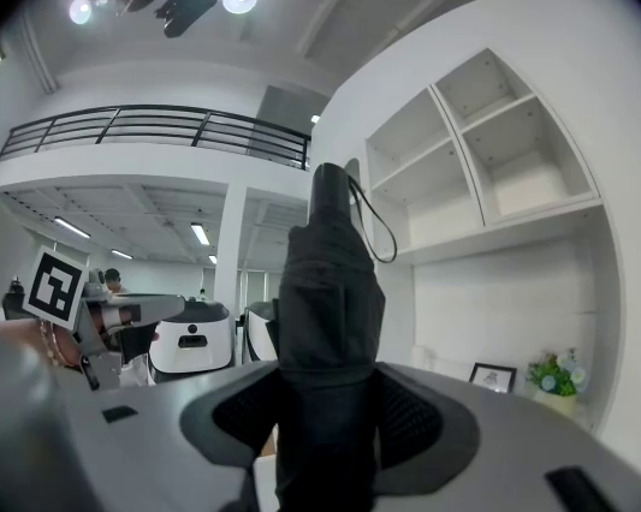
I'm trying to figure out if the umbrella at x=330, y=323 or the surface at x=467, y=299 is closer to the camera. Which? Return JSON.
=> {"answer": "umbrella at x=330, y=323"}
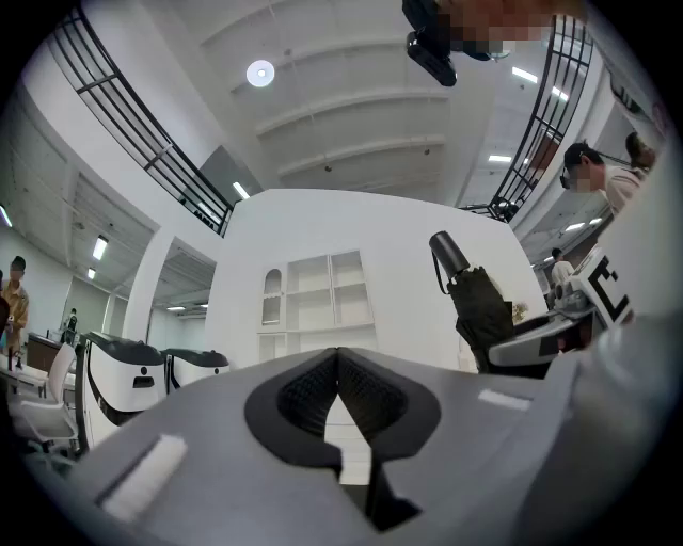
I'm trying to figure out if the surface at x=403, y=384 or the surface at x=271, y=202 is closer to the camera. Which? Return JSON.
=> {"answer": "surface at x=403, y=384"}
